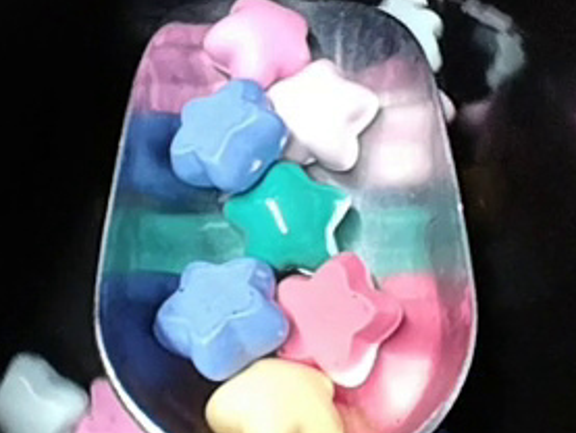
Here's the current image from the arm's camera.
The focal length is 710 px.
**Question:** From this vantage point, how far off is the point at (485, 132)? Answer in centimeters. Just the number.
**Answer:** 15.3

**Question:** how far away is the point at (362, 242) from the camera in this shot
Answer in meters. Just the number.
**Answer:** 0.134

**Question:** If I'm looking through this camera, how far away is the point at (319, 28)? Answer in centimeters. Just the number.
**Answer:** 15.6

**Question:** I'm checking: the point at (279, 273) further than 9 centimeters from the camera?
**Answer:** yes

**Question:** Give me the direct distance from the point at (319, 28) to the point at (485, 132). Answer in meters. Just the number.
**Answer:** 0.044

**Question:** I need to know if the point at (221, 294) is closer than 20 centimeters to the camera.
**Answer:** yes

